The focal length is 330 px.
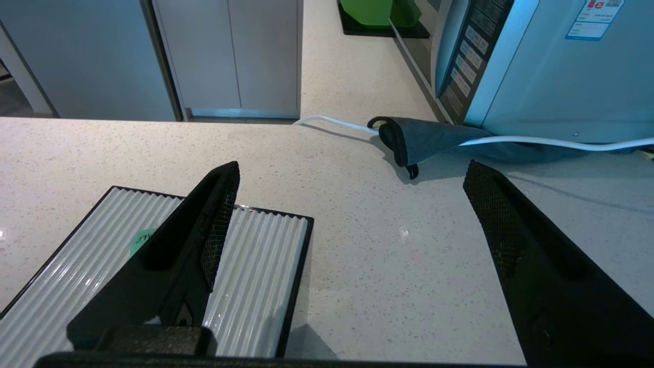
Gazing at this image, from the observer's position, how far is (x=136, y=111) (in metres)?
1.557

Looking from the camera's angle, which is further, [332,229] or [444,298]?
[332,229]

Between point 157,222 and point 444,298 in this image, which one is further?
point 444,298

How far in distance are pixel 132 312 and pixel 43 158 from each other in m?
0.500

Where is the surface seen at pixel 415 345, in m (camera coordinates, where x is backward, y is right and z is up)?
(-0.293, 0.078, -0.143)

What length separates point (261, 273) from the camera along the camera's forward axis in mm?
167

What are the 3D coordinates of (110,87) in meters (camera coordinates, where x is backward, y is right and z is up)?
(-1.470, -0.976, 0.442)

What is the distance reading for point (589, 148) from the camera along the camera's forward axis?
39.3 centimetres

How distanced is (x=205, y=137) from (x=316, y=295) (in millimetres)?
288

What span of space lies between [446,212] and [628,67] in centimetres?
28.6

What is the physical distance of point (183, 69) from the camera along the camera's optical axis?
4.833 feet

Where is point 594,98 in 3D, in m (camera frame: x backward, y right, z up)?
(-0.430, 0.354, 0.114)

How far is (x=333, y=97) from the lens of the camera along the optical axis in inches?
22.67

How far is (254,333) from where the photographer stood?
0.146 meters

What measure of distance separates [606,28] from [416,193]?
279 mm

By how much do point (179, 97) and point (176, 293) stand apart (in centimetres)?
169.8

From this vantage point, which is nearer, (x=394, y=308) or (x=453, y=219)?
(x=394, y=308)

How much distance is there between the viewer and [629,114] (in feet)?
1.476

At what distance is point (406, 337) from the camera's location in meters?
0.298

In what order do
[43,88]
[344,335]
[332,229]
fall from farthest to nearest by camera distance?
[43,88] > [332,229] > [344,335]

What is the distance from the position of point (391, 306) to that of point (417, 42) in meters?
0.562

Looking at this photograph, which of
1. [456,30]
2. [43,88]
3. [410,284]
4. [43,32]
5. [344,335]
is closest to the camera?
[344,335]

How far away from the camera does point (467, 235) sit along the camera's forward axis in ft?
1.249
